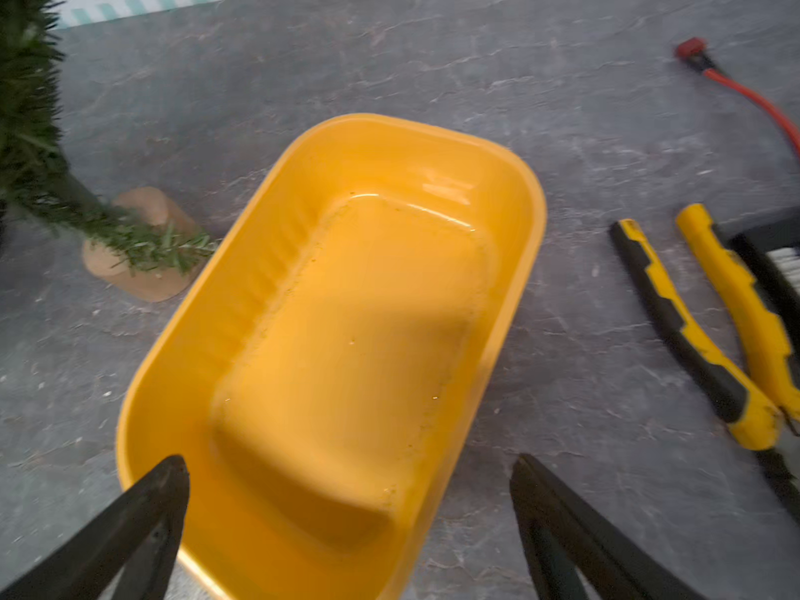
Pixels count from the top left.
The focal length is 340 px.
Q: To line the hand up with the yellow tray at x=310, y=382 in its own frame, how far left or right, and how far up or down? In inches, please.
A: You'd move 1.1in to the left and 2.5in down.
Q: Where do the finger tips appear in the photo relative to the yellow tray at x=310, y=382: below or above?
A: In the photo, the finger tips are below the yellow tray at x=310, y=382.
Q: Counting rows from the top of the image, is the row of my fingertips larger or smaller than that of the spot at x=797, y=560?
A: The row number is smaller for the fingertips.
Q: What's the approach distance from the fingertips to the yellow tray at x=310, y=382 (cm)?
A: About 11.5cm along the axis.
